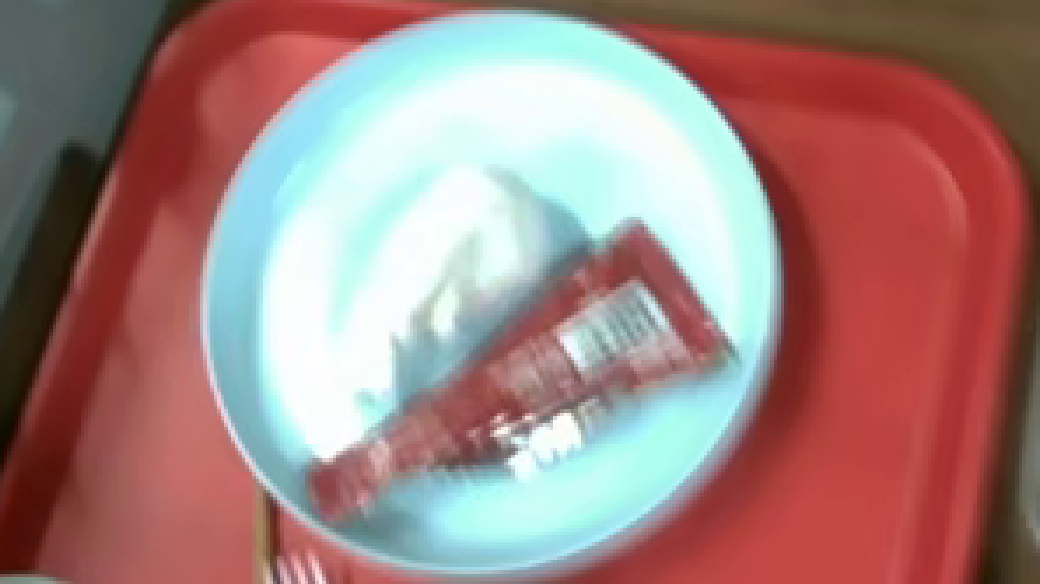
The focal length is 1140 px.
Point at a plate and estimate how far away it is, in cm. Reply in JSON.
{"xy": [512, 92], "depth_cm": 38.1}
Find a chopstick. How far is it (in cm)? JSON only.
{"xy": [264, 519], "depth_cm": 37.0}
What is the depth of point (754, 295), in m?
0.33
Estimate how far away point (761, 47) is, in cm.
36.0
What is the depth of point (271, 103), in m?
0.42
